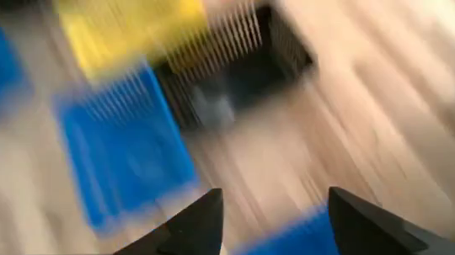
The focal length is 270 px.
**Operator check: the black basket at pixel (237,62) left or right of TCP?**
Left.

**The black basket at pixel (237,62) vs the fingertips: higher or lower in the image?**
Higher.

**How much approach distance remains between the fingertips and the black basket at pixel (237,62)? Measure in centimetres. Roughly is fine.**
25 centimetres.

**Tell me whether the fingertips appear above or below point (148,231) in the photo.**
Above.

